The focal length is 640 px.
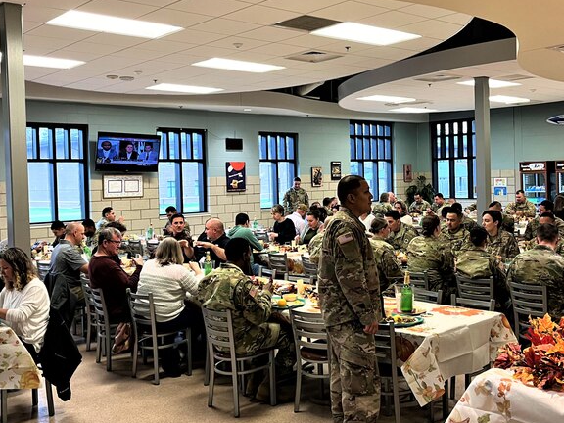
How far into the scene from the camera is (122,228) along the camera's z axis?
10.5 metres

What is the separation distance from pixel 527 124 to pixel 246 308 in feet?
43.3

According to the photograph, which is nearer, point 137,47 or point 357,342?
point 357,342

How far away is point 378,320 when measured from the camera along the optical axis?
365 centimetres

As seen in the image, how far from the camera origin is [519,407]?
2377mm

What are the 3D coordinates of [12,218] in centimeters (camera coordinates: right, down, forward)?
(-235, 6, 568)

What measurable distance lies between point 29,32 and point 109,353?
11.0ft

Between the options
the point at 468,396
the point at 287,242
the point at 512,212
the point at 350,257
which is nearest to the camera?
the point at 468,396

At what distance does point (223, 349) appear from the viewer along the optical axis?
15.8 ft

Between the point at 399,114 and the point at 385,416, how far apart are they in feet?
45.7

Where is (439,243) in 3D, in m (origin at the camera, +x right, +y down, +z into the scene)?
(1.50, 0.30, 6.03)

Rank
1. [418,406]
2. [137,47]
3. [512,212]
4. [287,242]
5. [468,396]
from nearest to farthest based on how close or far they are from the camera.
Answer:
[468,396]
[418,406]
[137,47]
[287,242]
[512,212]

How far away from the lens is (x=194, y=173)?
14499mm

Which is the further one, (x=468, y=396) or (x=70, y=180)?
(x=70, y=180)

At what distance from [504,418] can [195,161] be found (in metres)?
12.5

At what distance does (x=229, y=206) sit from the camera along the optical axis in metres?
14.7

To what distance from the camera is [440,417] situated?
4.38 metres

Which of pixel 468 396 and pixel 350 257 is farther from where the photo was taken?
pixel 350 257

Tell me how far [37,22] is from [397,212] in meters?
4.51

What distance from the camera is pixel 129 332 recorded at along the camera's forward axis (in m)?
6.39

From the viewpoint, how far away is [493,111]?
16.5 m

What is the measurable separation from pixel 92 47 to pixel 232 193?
7.60m

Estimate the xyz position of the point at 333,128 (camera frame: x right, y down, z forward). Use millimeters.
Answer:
(1353, -2173, 16722)
